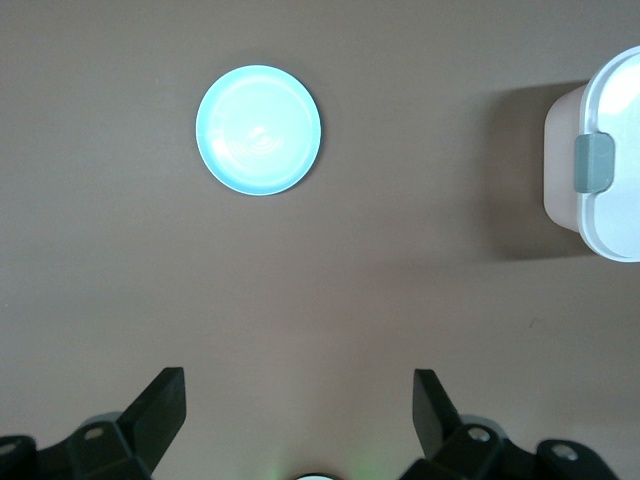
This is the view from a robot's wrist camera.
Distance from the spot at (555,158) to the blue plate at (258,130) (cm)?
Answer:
about 42.1 centimetres
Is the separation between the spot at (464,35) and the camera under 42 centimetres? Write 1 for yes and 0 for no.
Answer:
0
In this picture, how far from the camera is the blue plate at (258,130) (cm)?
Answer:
about 58.1 centimetres
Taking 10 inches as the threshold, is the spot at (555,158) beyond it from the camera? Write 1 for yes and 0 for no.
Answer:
1
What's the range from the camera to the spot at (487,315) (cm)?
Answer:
about 62.7 centimetres
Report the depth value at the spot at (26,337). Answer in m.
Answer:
about 0.667 metres
